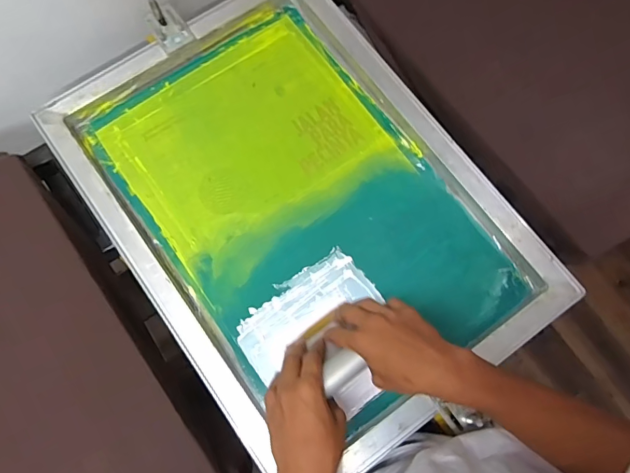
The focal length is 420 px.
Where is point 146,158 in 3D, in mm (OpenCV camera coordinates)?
(-244, -109, 639)

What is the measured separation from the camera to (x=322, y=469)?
350 millimetres

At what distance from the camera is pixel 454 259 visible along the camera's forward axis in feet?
1.862

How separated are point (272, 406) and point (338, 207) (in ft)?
0.980

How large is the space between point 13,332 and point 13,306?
3.6cm

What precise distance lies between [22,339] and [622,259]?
67.32 inches

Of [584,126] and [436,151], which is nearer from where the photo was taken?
[436,151]

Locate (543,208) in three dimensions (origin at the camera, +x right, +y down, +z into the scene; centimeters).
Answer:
(33.9, -4.0, 60.5)

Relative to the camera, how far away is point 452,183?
0.601 meters

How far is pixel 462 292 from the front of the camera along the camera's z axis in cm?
55.3

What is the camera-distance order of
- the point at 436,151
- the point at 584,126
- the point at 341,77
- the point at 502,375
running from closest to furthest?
the point at 502,375 → the point at 436,151 → the point at 341,77 → the point at 584,126

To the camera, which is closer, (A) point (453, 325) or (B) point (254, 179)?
(A) point (453, 325)

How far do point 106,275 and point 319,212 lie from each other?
1.057 feet

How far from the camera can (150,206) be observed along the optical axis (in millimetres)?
617

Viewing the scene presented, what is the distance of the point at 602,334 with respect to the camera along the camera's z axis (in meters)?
1.364

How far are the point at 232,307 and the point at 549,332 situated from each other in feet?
4.043

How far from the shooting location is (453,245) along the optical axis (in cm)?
57.3

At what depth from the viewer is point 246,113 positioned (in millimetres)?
660

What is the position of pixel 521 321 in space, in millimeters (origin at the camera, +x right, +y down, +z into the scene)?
(272, 112, 522)

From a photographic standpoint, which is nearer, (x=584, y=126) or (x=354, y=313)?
(x=354, y=313)

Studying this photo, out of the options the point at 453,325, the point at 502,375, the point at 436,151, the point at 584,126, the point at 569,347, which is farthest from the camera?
the point at 569,347

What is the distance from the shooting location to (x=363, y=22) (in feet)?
2.405

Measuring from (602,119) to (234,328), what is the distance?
27.90 inches
